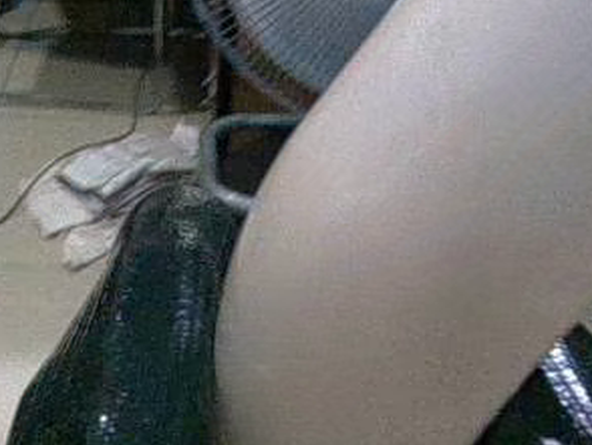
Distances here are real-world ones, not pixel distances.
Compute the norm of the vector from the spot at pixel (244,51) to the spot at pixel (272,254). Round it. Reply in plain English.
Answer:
0.70 m
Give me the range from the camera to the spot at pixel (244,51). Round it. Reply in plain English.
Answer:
The camera is 0.74 m from the spot at pixel (244,51).
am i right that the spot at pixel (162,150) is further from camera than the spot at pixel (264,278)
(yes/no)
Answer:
Yes.
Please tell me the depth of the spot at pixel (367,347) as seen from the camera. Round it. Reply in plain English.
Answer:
Its depth is about 0.06 m.
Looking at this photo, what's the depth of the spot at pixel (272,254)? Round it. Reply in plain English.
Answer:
It's roughly 0.06 m from the lens.
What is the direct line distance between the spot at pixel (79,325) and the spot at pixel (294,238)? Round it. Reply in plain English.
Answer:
Around 0.02 m, point to point.
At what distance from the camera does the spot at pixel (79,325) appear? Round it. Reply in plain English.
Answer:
I'd estimate 0.07 m.
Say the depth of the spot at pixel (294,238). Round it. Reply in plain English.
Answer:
It's roughly 0.06 m from the lens.
